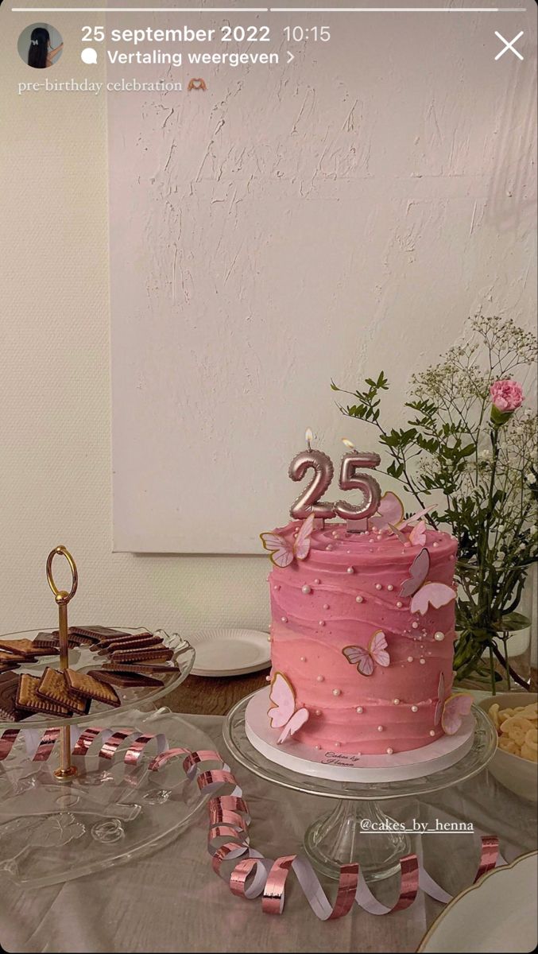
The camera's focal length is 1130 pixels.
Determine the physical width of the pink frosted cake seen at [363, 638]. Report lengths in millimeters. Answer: Probably around 162 mm.
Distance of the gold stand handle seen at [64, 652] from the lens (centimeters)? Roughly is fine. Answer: I'd estimate 113 cm.
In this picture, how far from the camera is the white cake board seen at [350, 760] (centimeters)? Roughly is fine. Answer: The depth is 98 cm.
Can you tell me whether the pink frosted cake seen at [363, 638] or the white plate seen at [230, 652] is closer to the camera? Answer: The pink frosted cake is in front.
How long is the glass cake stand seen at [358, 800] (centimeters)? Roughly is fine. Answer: Somewhere around 23 cm.
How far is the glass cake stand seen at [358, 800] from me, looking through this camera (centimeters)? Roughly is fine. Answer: Depth: 104 cm.
